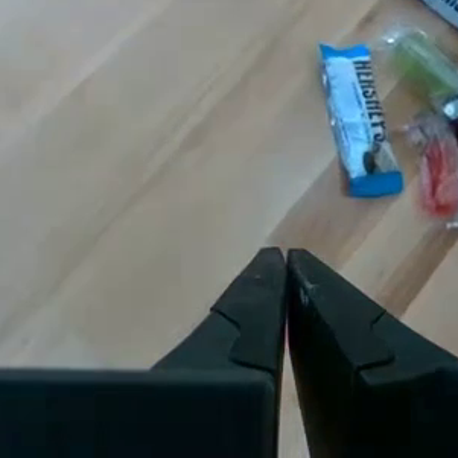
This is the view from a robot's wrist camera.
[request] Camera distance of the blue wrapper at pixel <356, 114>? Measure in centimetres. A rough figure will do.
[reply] around 29 centimetres
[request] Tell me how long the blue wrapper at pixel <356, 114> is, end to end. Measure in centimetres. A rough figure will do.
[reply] around 9 centimetres
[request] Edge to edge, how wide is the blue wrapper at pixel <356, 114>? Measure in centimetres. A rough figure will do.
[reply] around 3 centimetres
